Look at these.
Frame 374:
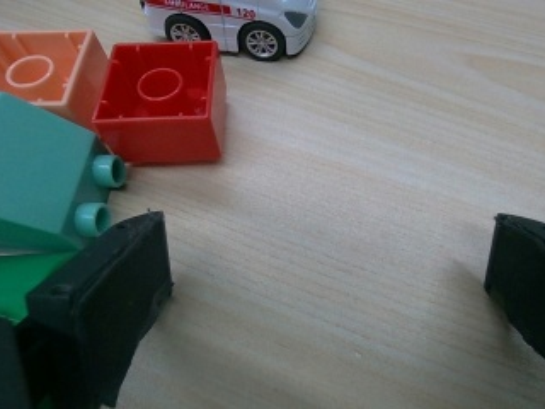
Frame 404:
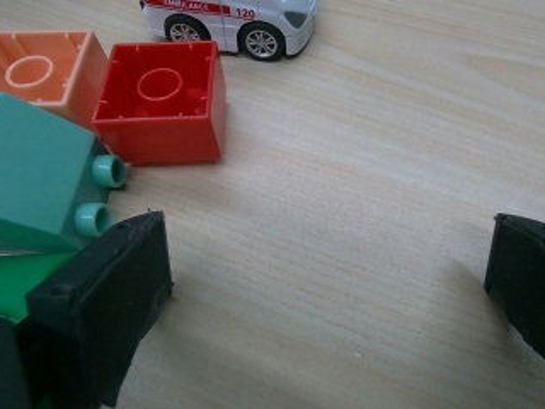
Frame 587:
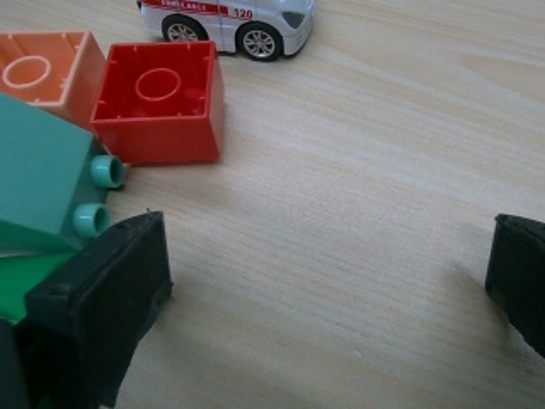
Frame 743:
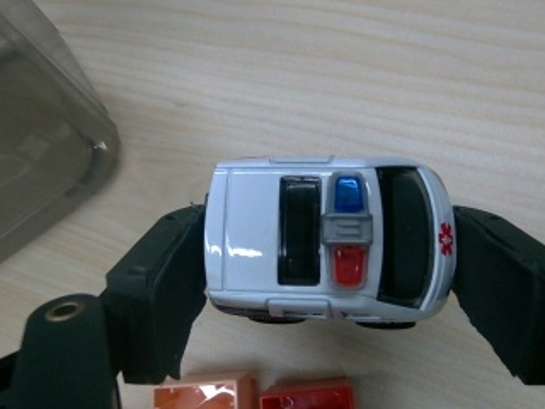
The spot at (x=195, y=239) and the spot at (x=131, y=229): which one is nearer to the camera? the spot at (x=195, y=239)
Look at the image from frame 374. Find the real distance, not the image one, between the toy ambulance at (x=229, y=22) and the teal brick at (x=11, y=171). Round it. 0.08 metres
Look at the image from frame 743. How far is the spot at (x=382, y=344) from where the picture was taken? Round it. 0.14 metres
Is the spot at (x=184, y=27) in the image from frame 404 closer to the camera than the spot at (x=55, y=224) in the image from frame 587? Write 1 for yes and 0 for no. 0
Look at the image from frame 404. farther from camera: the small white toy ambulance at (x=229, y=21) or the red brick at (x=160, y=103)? the small white toy ambulance
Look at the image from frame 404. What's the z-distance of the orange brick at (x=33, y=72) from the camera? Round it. 0.11 metres
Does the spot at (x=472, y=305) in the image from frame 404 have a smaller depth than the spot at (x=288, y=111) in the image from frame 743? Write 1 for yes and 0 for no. 1
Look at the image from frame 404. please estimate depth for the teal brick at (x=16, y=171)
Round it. 0.09 metres
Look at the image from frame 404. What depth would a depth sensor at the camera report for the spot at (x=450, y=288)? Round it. 0.10 metres
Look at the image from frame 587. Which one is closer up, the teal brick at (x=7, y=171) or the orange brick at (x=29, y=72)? the teal brick
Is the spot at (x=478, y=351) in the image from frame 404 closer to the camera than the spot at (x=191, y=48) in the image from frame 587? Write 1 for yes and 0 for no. 1
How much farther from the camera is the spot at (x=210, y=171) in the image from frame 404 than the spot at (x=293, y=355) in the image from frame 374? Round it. 0.03 metres
